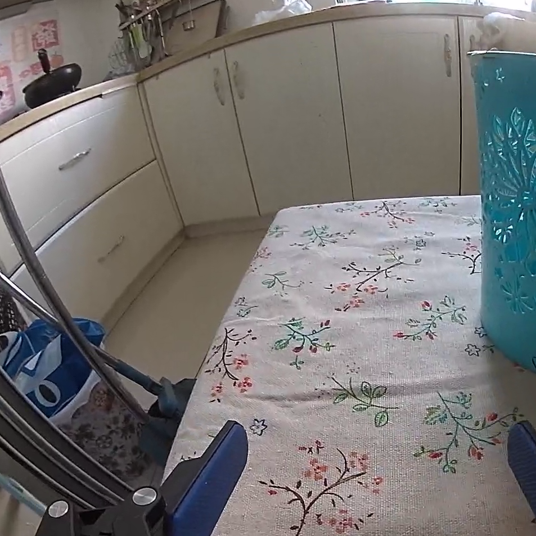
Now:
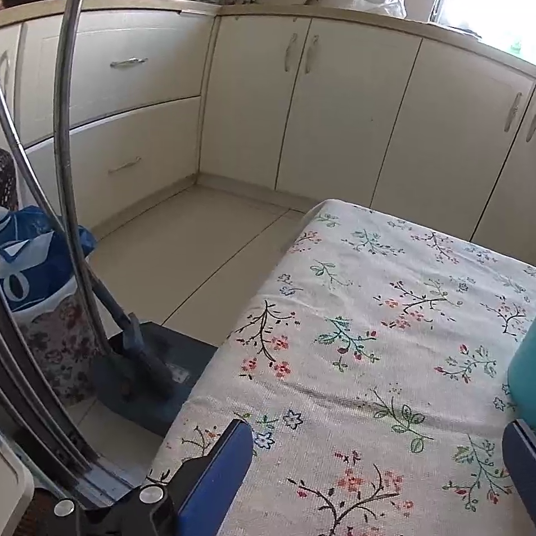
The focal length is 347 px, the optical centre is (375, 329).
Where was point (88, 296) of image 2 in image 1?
[110, 378]
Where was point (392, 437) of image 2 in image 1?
[354, 417]
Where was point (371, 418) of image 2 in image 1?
[331, 404]
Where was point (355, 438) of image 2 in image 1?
[317, 429]
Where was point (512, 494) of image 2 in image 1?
[499, 445]
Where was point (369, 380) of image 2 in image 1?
[326, 369]
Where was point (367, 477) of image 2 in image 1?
[332, 462]
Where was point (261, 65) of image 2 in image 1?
[198, 109]
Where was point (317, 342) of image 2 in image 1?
[274, 349]
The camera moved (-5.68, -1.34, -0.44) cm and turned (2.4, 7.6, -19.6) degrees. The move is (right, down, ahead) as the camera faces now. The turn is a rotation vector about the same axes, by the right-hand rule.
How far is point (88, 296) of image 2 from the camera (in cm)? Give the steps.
Same point in image 1: (110, 378)
Lens distortion: too large to triangulate
Estimated depth ≈ 33.3 cm
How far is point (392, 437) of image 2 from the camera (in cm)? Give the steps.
Same point in image 1: (354, 417)
Lens distortion: small
Corrected for the turn = (354, 417) rotated by (-2.4, -7.6, 19.6) degrees = (275, 414)
Shift in x = 275 - 392 = -117 px
Pixels from centre = 275 - 375 = -100 px
Depth = (focal length * move right - pixels from centre * move ahead) / shift = (347 * (-5.68) - (-100) * (-0.44)) / (-117) = (-1970.96 - 44) / (-117) = -2014.96 / (-117) = 17.2 cm
